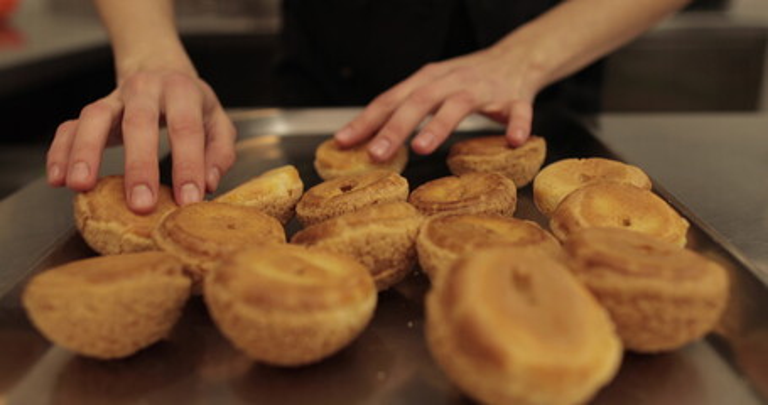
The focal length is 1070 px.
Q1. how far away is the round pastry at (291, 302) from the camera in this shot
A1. That's 51.7 cm.

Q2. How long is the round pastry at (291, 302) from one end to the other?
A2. Somewhere around 8.3 cm.

